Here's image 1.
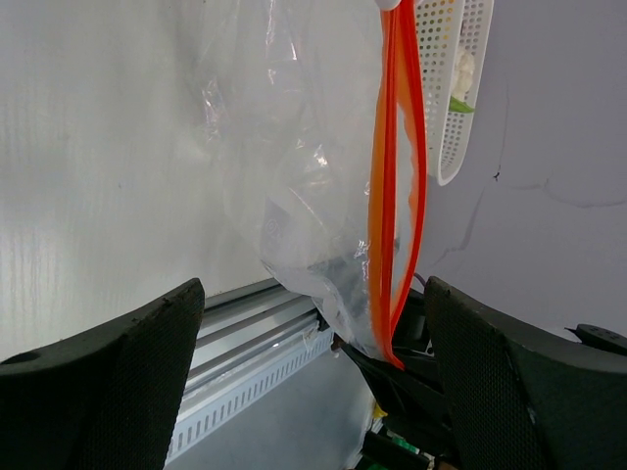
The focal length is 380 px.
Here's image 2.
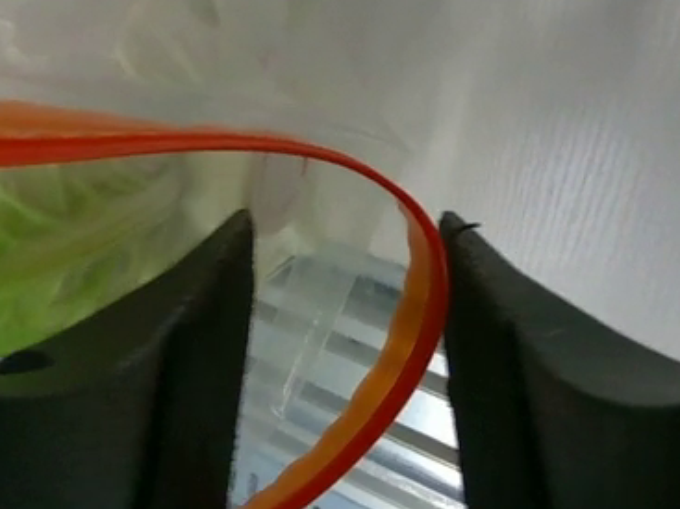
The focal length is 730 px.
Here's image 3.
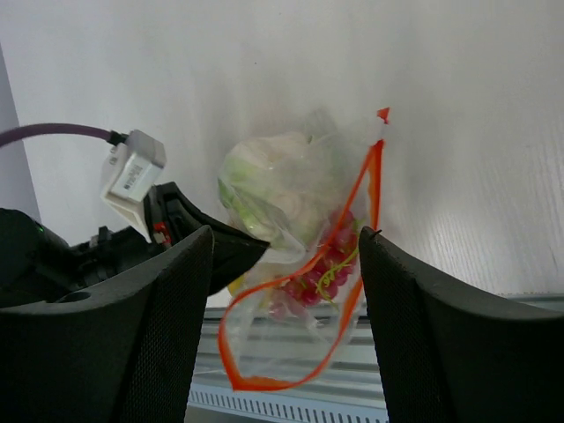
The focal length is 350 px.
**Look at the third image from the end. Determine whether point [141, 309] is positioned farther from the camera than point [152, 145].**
Nope.

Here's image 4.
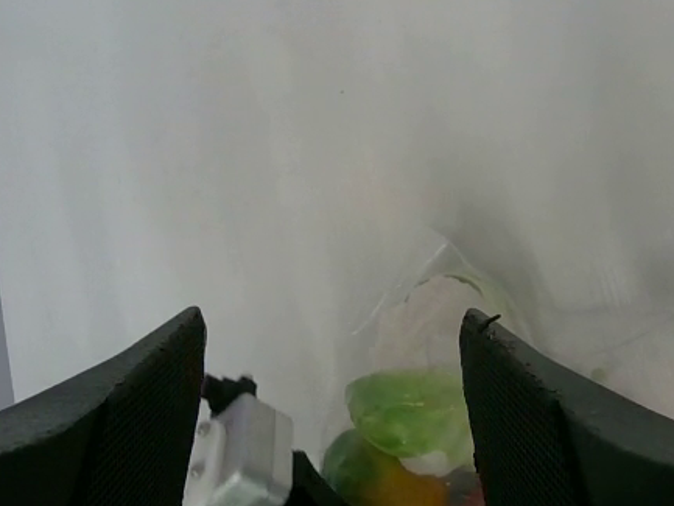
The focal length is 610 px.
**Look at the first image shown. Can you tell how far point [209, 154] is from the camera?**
12.1 in.

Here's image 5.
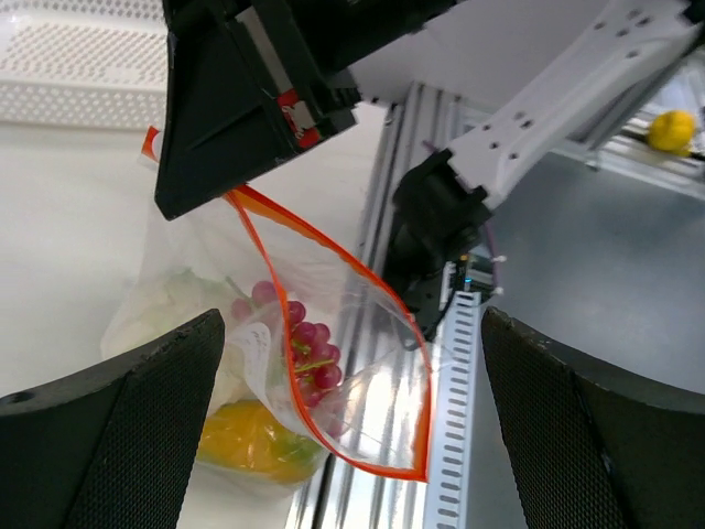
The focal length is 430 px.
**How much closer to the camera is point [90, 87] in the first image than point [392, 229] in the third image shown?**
4.7 in.

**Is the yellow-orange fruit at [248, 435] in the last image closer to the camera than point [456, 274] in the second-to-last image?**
Yep.

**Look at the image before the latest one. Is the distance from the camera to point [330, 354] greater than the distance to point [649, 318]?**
Yep.

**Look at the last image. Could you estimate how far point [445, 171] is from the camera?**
15.0 in.

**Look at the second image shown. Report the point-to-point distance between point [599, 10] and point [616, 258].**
3.0 in.

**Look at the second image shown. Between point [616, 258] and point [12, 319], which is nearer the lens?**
Point [12, 319].

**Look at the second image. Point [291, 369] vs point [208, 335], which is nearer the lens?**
Point [208, 335].

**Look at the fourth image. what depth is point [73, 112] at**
27.9 in.

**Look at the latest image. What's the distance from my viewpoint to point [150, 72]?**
22.2 in.

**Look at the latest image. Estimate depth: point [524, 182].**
23.9 in.

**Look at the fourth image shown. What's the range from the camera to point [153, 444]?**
3.8 in.

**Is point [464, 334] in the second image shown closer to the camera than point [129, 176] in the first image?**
Yep.

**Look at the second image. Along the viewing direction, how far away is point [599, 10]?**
7.8 in.

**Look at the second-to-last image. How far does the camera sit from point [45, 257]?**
29.5 in.

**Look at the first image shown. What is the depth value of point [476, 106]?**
31.2 in.

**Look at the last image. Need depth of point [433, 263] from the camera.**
17.9 in.

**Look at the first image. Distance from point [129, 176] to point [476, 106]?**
29.3 in.

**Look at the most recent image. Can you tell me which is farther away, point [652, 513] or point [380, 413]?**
Point [380, 413].

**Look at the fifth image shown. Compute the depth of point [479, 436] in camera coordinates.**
16.7 in.

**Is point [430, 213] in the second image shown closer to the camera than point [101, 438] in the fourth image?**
Nope.

